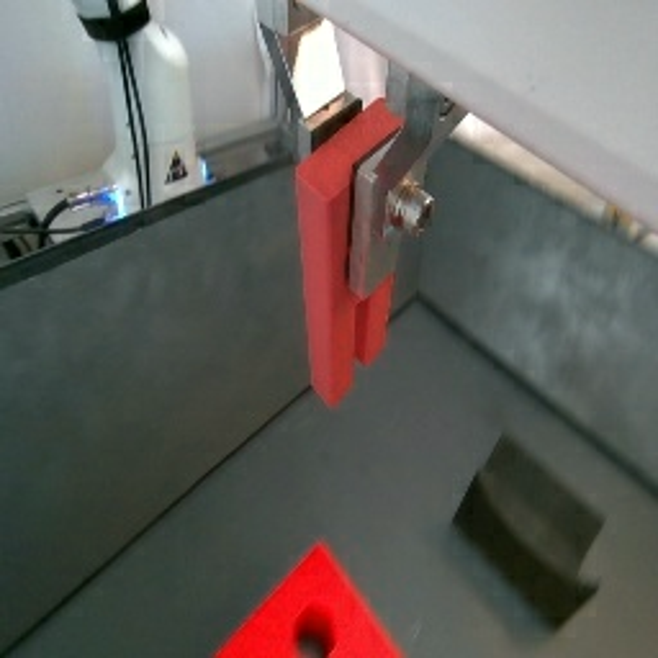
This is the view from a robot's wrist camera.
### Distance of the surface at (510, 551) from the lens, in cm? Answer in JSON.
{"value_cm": 39.9}

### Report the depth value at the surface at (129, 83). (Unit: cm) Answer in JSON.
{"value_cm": 51.9}

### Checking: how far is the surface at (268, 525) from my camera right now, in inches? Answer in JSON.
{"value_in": 16.6}

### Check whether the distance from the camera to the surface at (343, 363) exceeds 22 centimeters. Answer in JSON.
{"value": false}

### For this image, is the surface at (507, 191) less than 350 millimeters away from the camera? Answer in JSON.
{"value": false}

